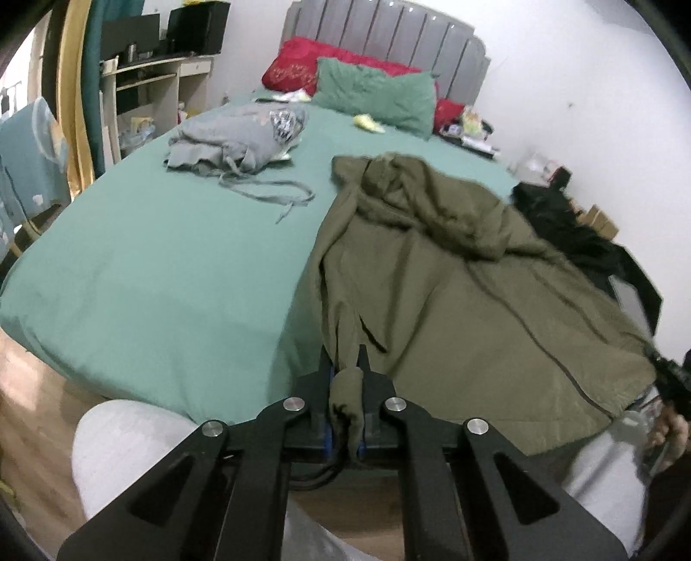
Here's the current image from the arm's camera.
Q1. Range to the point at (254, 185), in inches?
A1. 17.9

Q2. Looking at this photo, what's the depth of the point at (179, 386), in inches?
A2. 7.9

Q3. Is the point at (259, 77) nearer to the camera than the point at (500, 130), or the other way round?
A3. point at (259, 77)

